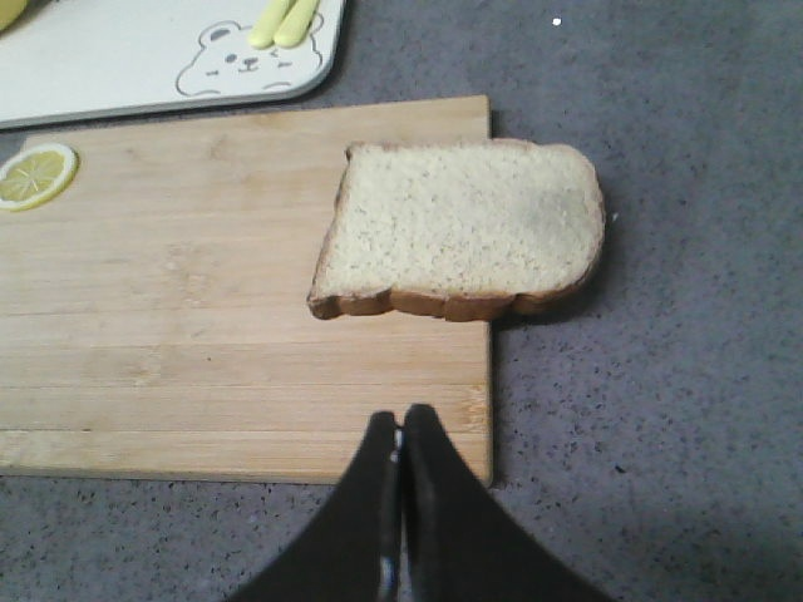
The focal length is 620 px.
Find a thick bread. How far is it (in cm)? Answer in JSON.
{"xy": [461, 231], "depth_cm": 30.5}
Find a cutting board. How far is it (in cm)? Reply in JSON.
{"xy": [166, 354], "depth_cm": 31.5}
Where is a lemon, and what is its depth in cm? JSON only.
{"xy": [40, 172], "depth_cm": 40.9}
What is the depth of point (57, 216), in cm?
38.8
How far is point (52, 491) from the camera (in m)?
0.301
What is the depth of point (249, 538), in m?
0.271
